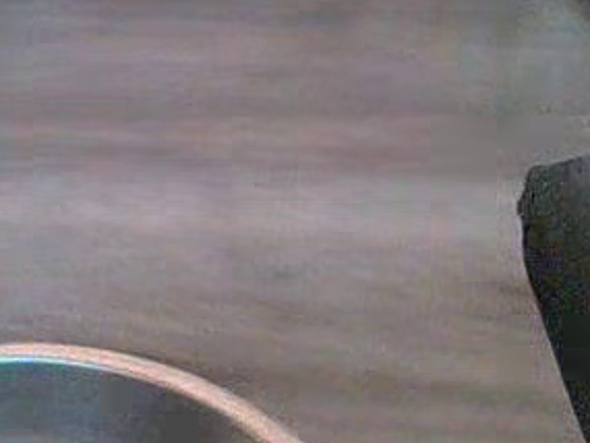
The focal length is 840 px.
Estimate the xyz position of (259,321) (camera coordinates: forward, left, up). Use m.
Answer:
(0.233, 0.010, -0.027)

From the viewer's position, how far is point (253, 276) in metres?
0.248

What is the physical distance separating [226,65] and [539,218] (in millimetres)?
275

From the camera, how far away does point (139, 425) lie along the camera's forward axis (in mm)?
168

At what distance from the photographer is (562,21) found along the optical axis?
42.2cm

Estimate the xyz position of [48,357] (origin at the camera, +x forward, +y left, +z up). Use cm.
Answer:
(17.3, 5.1, -2.8)

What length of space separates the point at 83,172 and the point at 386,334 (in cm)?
11.9

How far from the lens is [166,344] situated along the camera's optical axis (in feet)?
0.728

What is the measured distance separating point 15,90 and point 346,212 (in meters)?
0.151

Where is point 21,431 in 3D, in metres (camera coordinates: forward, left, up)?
(0.166, 0.055, -0.042)

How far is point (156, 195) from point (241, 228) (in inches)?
1.29

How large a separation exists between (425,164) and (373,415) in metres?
0.121

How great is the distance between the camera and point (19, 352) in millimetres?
173

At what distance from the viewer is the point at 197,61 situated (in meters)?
0.364

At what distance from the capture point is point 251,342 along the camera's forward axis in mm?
226

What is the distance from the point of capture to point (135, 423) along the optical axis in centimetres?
16.8

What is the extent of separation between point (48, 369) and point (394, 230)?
133 mm

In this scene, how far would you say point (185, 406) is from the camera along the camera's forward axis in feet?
0.547
